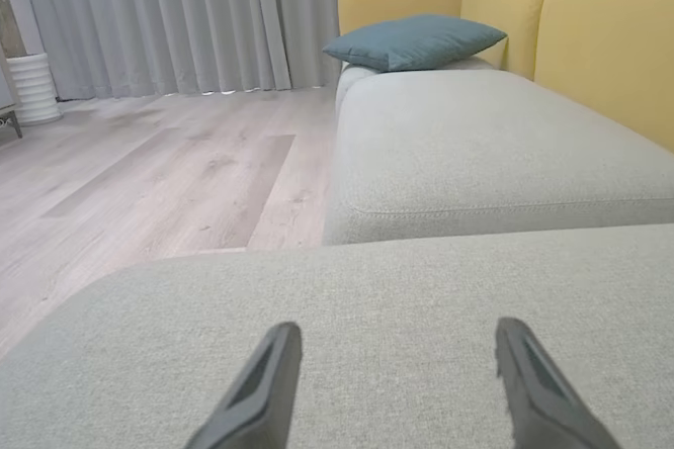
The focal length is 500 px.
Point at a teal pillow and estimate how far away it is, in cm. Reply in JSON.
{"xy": [420, 41], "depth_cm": 157.9}
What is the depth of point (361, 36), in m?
1.686
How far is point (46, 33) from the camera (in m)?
3.220
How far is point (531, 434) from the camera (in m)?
0.084
